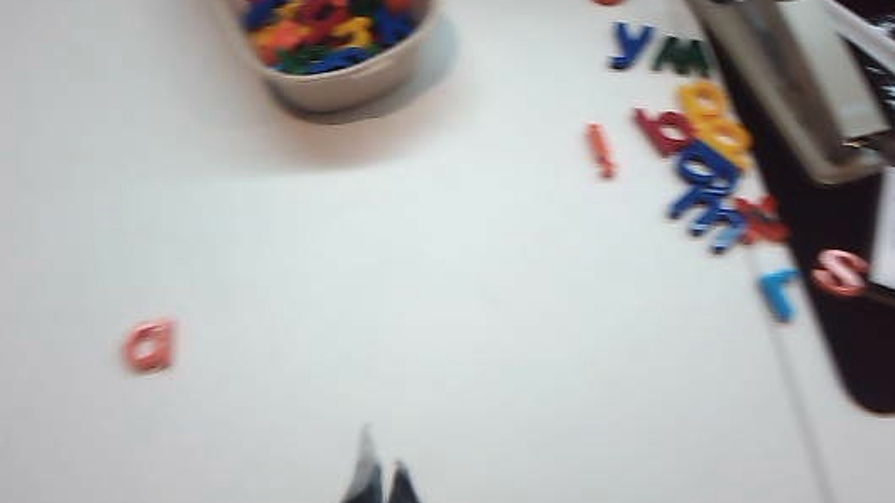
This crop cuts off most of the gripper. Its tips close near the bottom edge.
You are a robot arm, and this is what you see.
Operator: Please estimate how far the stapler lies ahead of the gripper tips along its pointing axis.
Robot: 31.9 cm more.
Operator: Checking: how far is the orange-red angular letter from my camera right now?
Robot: The camera is 35.6 cm from the orange-red angular letter.
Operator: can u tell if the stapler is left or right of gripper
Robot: Right, judging by the image.
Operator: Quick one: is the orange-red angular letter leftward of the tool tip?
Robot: Yep
